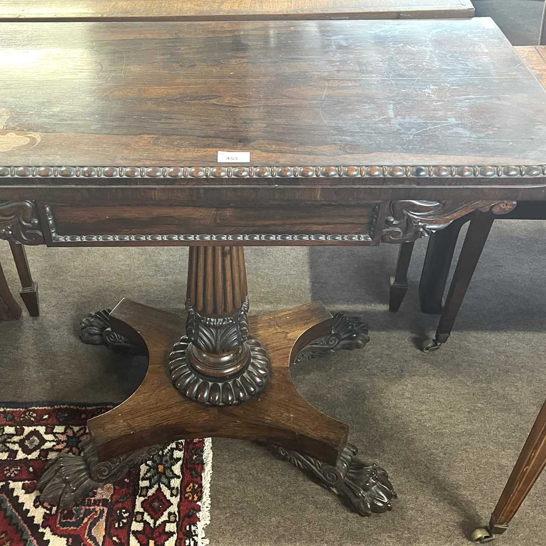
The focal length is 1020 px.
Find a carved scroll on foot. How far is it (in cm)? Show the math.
Position in the image: (84, 474)
Edge pixels: (39, 490), (160, 445)
Apparent size = √((160 − 39)² + (490 − 445)²) = 129 px
True size ≈ 20.6 cm
Distance from the camera = focal length × true size / apparent size = 1020 × 20.6 / 129 = 162.9 cm
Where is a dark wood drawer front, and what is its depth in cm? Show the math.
Position in the image: (208, 225)
Edge pixels: (45, 225), (373, 225)
Apparent size = 373 − 45 = 328 px
True size ≈ 42.9 cm
Distance from the camera = focal length × true size / apparent size = 1020 × 42.9 / 328 = 133.4 cm
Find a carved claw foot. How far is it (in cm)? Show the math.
Position in the image: (348, 480)
Edge pixels: (273, 445), (396, 498)
Apparent size = √((396 − 273)² + (498 − 445)²) = 134 px
True size ≈ 21.3 cm
Distance from the camera = focal length × true size / apparent size = 1020 × 21.3 / 134 = 162.1 cm
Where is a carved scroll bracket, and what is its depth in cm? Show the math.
Position in the image: (431, 216)
Edge pixels: (385, 225), (514, 201)
Apparent size = √((514 − 385)² + (225 − 201)²) = 131 px
True size ≈ 16.8 cm
Distance from the camera = focal length × true size / apparent size = 1020 × 16.8 / 131 = 130.8 cm
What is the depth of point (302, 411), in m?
1.638
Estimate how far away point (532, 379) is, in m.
1.815
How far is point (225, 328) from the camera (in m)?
1.641
